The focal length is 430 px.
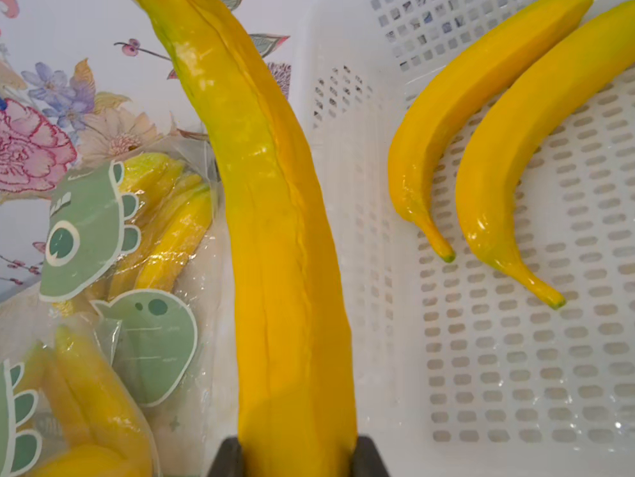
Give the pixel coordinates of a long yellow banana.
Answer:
(274,226)

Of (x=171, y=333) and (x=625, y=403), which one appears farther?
(x=171, y=333)

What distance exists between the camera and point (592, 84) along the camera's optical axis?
0.26 metres

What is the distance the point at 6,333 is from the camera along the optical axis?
25.89 inches

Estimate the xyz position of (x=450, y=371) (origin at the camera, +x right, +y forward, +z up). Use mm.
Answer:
(81, 268, -75)

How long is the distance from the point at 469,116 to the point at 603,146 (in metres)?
0.09

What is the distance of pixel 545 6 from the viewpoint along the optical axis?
0.939 ft

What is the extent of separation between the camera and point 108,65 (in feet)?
1.31

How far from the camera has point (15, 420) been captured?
1.026 ft

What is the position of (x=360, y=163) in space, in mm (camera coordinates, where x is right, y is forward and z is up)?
(30, 312, 52)

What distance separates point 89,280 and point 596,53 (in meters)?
0.45

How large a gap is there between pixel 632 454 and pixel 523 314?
76 mm

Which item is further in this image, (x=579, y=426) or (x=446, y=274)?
(x=446, y=274)

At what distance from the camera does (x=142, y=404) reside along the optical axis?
401mm

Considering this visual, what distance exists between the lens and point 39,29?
1.204ft

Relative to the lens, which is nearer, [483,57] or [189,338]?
[483,57]

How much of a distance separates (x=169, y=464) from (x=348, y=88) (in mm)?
329

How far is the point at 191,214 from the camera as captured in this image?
44.1 cm
